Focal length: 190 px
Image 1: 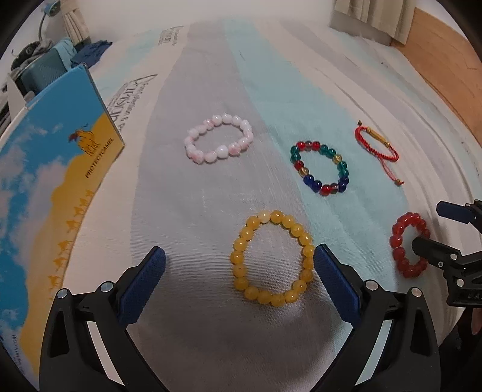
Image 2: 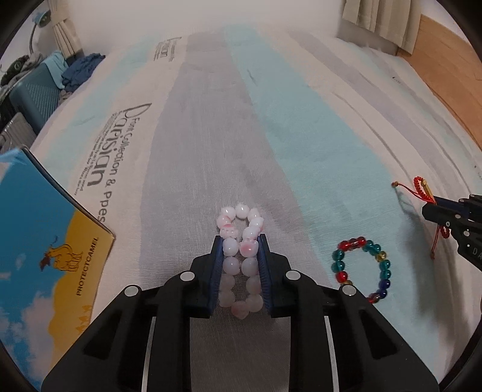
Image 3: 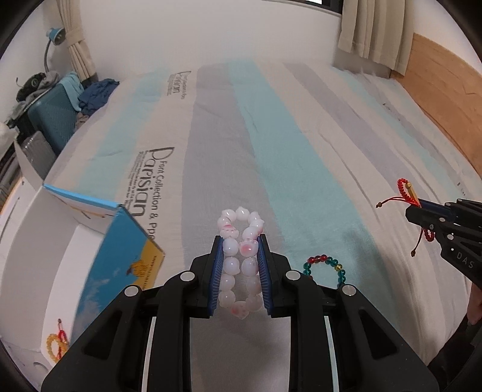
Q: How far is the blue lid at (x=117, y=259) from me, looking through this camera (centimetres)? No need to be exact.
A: 14
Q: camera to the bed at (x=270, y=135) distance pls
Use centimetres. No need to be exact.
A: 43
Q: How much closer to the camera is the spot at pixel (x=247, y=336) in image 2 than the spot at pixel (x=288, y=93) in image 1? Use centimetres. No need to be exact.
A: 15
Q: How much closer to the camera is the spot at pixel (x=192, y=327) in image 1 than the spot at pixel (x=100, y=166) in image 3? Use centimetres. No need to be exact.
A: 28
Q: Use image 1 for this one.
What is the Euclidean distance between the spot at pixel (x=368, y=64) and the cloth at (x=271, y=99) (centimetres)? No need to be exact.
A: 62
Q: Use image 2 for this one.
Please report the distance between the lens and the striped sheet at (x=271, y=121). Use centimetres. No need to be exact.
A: 24
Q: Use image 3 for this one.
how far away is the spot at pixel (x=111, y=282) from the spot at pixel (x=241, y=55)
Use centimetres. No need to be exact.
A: 108
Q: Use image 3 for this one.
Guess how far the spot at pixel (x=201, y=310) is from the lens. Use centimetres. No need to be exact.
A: 6
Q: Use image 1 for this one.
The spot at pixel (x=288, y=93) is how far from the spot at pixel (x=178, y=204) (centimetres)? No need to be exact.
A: 24
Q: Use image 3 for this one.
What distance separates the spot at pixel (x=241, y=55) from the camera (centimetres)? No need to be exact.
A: 79
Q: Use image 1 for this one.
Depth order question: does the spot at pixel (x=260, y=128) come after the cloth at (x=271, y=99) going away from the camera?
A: No.
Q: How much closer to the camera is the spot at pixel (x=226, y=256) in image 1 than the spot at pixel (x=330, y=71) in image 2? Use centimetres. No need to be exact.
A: 26
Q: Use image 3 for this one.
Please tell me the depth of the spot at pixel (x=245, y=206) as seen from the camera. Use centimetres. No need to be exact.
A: 30
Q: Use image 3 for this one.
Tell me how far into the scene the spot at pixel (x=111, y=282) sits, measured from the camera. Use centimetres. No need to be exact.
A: 13
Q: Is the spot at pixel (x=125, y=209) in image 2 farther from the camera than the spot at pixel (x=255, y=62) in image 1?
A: No.
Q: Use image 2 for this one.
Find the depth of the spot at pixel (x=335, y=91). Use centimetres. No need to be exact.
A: 31
